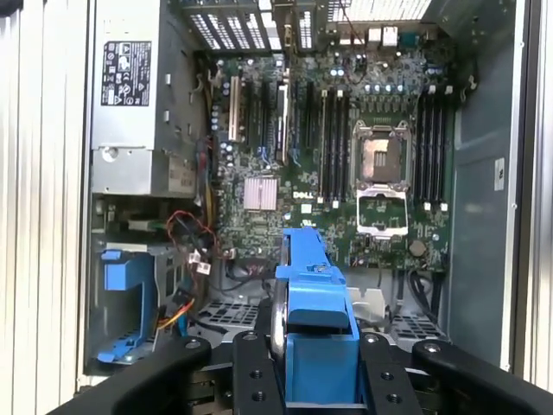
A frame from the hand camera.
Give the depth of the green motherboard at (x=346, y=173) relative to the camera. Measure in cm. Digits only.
45.7
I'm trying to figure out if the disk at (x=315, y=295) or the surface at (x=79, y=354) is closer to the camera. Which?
disk at (x=315, y=295)
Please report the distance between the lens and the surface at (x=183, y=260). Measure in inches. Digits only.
16.3
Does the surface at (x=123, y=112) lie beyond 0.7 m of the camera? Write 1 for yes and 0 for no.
0
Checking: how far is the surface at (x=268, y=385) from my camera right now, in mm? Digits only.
90
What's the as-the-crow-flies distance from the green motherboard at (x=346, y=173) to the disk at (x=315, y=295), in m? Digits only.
0.360
